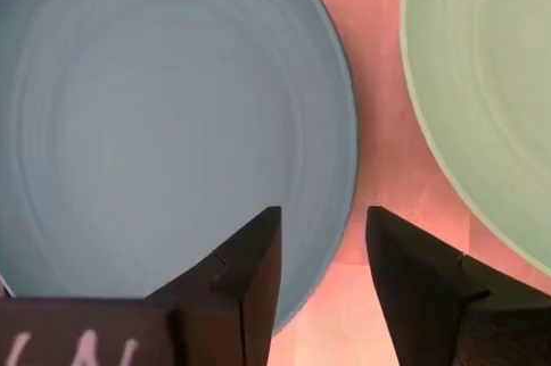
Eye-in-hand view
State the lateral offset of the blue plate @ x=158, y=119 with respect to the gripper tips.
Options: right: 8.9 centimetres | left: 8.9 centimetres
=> left: 8.9 centimetres
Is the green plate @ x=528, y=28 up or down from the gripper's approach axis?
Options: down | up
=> up
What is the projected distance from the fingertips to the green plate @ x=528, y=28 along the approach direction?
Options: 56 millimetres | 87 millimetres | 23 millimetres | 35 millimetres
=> 87 millimetres
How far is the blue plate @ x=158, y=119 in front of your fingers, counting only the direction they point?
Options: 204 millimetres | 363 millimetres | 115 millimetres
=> 115 millimetres
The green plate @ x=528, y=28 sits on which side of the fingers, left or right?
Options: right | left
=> right
